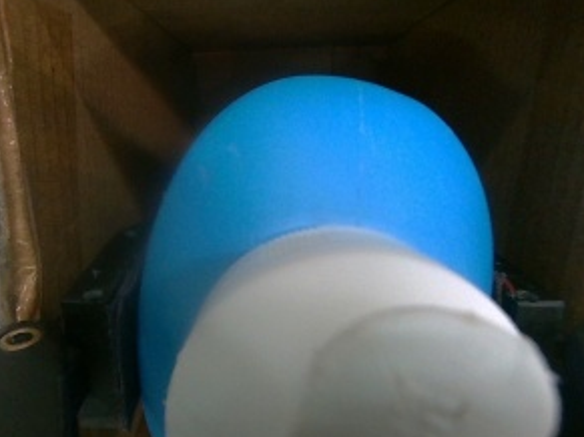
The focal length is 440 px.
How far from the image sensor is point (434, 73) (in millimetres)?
155

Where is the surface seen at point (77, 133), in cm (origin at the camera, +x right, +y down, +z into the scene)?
(-4.2, -1.7, 8.1)

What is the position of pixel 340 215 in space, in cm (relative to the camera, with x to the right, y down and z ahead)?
(0.8, 0.0, 7.6)

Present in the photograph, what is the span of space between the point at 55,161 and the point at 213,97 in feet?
0.534

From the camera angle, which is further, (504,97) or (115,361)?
(504,97)

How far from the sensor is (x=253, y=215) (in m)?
0.074

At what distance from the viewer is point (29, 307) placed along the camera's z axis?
69 mm

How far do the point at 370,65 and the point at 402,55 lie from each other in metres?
0.035

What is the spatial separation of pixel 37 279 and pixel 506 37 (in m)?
0.110

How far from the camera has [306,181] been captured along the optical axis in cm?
7.6

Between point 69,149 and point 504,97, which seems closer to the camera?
point 69,149

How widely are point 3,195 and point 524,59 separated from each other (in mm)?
103

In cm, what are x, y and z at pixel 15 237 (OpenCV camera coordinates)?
(-4.4, 0.3, 6.5)

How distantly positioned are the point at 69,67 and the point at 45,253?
0.035 meters

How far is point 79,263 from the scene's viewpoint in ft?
0.274

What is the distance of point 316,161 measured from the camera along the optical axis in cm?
7.7

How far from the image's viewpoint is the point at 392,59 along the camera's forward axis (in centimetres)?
21.0

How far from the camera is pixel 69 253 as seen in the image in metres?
0.079

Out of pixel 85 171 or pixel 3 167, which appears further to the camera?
pixel 85 171

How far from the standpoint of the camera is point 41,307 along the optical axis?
0.070m

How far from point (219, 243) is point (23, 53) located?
0.140 ft
